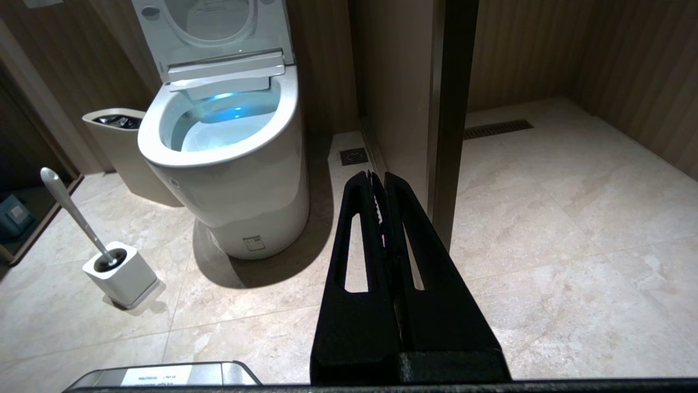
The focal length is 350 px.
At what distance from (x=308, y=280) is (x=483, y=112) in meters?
0.990

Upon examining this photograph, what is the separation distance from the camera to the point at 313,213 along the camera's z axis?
3.697 feet

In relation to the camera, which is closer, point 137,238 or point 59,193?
point 59,193

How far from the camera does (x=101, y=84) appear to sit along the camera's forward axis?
1.234 m

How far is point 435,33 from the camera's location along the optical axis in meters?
0.437

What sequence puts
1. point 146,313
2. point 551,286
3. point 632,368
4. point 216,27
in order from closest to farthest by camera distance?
point 632,368 < point 551,286 < point 146,313 < point 216,27

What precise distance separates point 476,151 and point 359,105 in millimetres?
486

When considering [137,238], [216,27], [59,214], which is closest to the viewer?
[216,27]

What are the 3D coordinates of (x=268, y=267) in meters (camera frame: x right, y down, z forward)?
(-0.228, 0.195, 0.981)

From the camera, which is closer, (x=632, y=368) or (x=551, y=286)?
(x=632, y=368)

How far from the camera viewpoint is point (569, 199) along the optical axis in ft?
3.368

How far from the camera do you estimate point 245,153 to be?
27.56 inches

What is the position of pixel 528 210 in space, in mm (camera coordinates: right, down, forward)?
(512, 39, 1015)

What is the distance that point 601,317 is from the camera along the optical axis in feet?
2.484

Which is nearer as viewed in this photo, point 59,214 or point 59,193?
point 59,193

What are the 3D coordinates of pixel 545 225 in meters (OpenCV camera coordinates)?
(0.535, 0.078, 0.966)

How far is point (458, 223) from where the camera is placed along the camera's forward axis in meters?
1.010

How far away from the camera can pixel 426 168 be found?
0.583 meters

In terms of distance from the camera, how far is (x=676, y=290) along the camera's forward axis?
79.2 cm

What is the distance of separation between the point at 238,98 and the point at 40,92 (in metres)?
0.788

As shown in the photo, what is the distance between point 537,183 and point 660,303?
0.436 m

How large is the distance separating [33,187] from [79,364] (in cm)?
99.4

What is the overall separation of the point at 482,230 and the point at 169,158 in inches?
31.27
